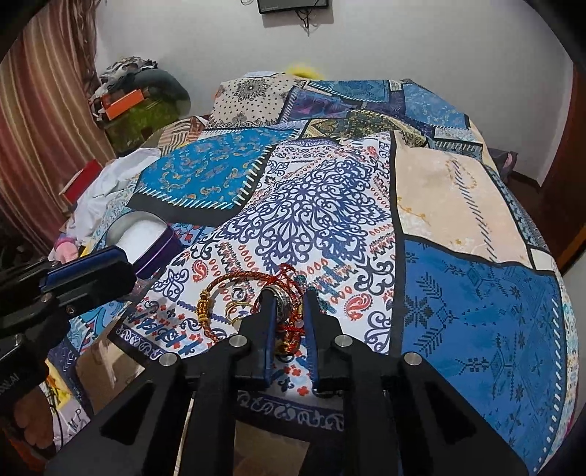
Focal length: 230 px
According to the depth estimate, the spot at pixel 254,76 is 56 cm from the camera.
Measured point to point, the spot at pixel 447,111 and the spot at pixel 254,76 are 59 cm apart.
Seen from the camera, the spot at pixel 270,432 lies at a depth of 7 cm.
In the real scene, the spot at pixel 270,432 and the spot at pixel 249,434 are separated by 1 cm, point to point.
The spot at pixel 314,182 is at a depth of 18 cm.
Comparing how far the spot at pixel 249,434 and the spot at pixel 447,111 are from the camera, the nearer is the spot at pixel 249,434.
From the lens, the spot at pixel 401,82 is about 54 cm away.
